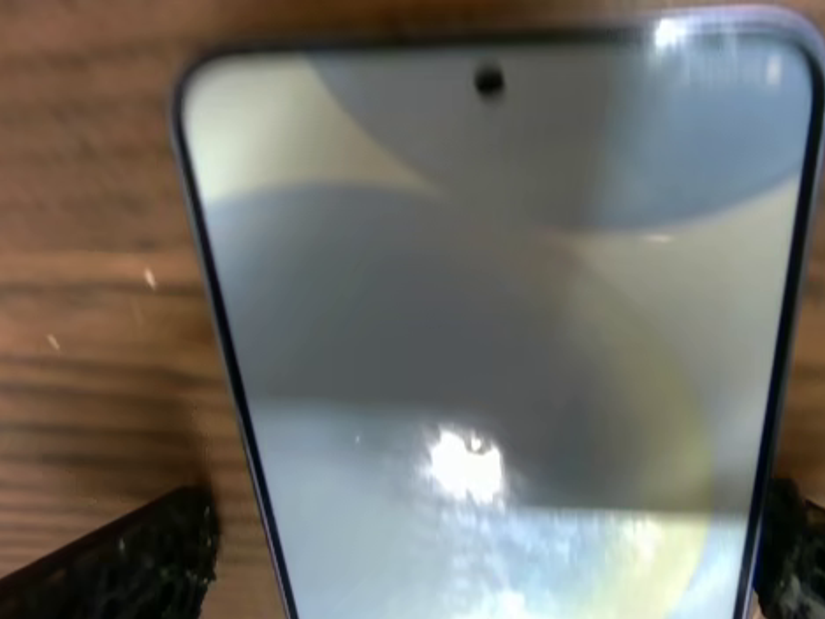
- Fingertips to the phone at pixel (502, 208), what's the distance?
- My estimate: 53 millimetres.
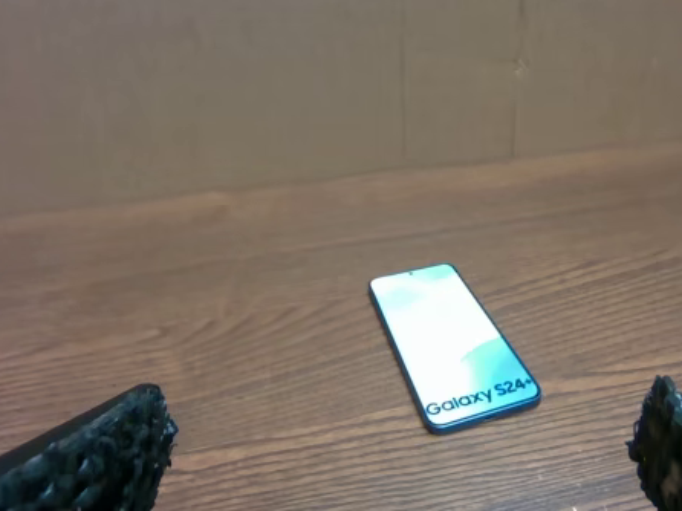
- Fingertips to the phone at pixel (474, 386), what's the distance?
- My estimate: 226 millimetres.
